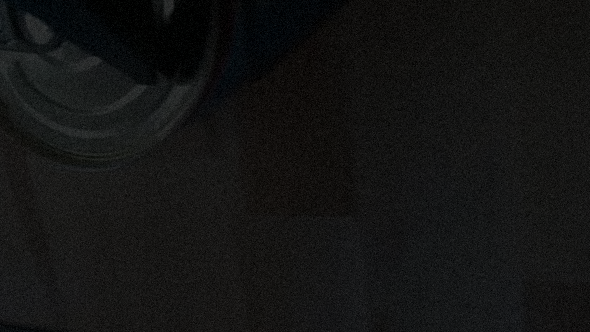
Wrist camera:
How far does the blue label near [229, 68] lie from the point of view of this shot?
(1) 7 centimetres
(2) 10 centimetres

(2) 10 centimetres

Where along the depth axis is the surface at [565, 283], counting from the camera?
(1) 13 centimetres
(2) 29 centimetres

(1) 13 centimetres

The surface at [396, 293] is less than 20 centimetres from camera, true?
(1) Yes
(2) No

(1) Yes

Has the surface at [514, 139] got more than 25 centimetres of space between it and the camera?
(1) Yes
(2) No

(2) No

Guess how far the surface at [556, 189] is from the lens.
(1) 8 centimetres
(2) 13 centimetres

(2) 13 centimetres

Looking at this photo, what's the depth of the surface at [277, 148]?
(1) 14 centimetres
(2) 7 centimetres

(1) 14 centimetres

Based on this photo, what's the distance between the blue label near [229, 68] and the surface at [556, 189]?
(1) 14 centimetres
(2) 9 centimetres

(2) 9 centimetres

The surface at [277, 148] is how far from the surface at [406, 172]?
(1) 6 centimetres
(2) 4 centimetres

(2) 4 centimetres

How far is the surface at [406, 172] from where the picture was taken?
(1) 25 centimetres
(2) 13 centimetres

(2) 13 centimetres

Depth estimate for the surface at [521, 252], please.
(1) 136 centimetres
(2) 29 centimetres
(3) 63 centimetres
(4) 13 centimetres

(4) 13 centimetres

